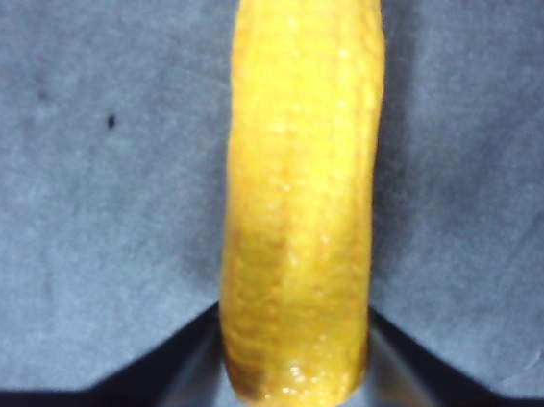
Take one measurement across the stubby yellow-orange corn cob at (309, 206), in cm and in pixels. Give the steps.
Physical span ≈ 3.4 cm
Edge pixels: (227, 203), (370, 209)
Span in the image = √((370 − 227)² + (209 − 203)²) = 143 px
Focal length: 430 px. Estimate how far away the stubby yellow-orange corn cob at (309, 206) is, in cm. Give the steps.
Depth = focal length × physical span / span in the image = 430 × 3.4 / 143 = 10.2 cm
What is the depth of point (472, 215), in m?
0.133
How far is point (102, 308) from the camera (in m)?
0.149
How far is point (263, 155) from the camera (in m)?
0.096
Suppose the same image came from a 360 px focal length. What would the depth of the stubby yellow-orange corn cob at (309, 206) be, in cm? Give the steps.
Depth = focal length × physical span / span in the image = 360 × 3.4 / 143 = 8.6 cm
